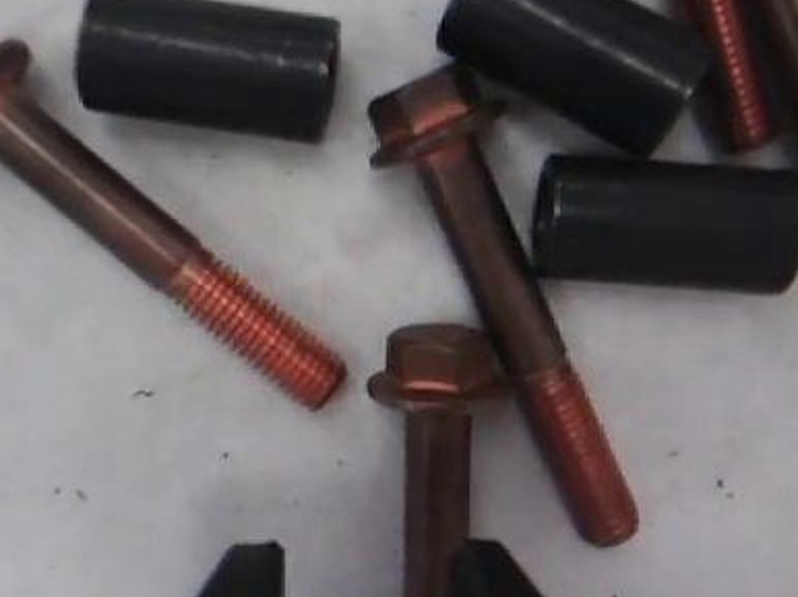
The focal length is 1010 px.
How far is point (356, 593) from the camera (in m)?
0.17
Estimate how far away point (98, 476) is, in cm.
16.6
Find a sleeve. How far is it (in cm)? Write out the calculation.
Location: (207, 56)
Edges: (77, 43), (336, 83)
Span in pixels = sqrt((336 - 77)**2 + (83 - 43)**2) = 262 px
Actual span ~ 3.5 cm
Depth = focal length * actual span / span in pixels = 1010 * 3.5 / 262 = 13.5 cm
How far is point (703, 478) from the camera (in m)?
0.17
